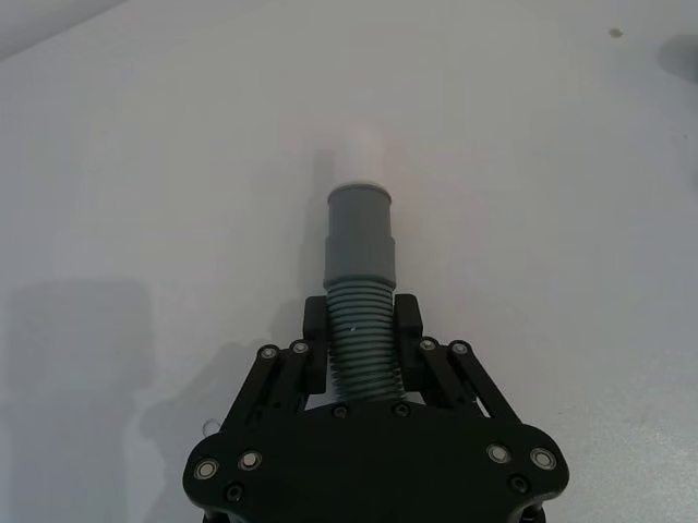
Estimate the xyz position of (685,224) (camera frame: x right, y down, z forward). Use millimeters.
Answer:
(146, -17, 184)

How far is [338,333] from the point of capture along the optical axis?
16.0cm

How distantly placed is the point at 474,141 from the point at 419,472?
16.3 centimetres

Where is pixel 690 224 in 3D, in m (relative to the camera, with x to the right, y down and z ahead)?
(0.149, -0.017, 0.184)

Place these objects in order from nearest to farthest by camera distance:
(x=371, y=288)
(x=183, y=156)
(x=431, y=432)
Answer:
(x=431, y=432) → (x=371, y=288) → (x=183, y=156)

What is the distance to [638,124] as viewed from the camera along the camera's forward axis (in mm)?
206

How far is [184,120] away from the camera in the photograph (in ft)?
0.77

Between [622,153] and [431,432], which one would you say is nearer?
[431,432]

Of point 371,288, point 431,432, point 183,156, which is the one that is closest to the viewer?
point 431,432

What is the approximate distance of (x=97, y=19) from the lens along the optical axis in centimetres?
27.8

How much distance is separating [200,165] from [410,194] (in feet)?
0.35

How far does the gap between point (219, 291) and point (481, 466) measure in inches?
5.24

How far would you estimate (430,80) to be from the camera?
23.1cm

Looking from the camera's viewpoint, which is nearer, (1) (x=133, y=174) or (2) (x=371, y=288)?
(2) (x=371, y=288)

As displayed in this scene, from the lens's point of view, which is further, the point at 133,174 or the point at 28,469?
the point at 133,174

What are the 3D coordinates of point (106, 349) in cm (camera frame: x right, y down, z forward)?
(-10.7, 3.8, 18.9)

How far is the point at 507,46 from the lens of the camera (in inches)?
9.27

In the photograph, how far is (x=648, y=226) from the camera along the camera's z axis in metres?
0.19

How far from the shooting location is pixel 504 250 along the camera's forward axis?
0.622ft

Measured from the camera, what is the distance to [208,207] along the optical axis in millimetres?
210

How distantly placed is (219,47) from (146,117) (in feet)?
0.20

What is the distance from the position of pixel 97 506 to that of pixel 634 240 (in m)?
0.24

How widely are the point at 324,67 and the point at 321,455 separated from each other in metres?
0.21
